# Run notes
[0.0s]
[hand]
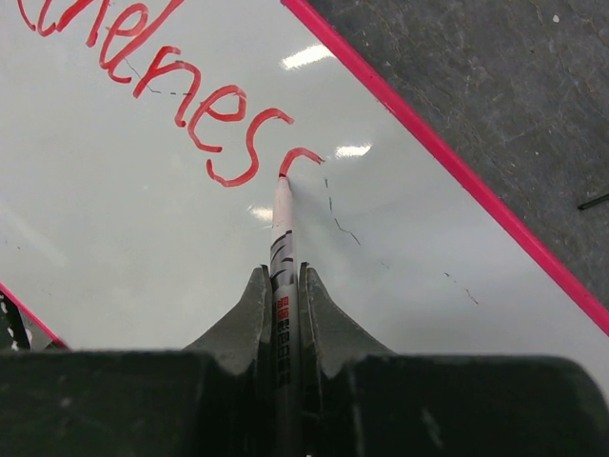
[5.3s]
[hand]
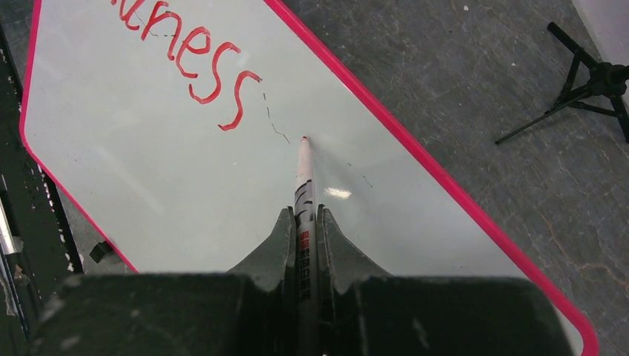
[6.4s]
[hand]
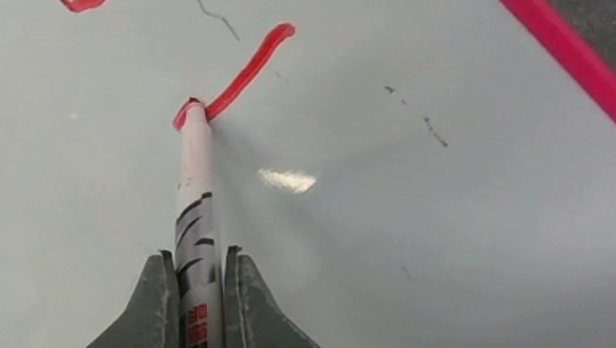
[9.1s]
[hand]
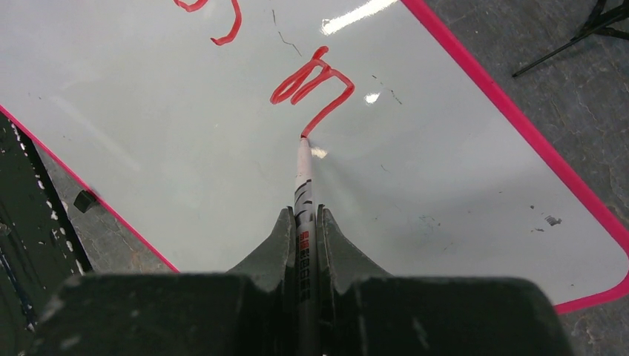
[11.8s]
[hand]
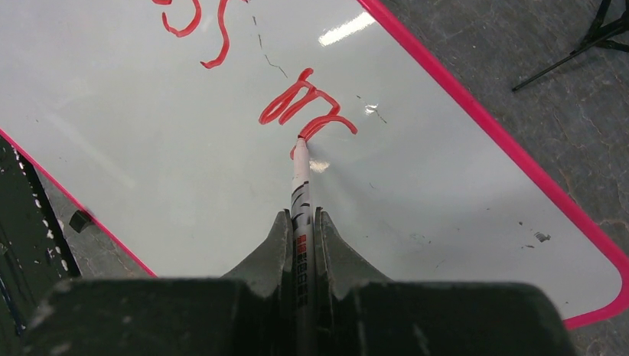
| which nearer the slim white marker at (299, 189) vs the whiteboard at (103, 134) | The slim white marker |
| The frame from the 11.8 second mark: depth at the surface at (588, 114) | 0.385 metres |
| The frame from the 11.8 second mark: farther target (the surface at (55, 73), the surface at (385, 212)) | The surface at (55, 73) |
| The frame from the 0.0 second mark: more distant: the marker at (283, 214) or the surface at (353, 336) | The marker at (283, 214) |
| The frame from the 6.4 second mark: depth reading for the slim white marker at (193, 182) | 0.156 metres |
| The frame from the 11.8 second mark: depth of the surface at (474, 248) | 0.172 metres |
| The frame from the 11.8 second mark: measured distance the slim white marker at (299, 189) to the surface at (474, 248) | 0.098 metres |
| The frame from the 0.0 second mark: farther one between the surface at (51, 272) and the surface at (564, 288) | The surface at (51, 272) |
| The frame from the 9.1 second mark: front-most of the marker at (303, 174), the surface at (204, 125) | The marker at (303, 174) |
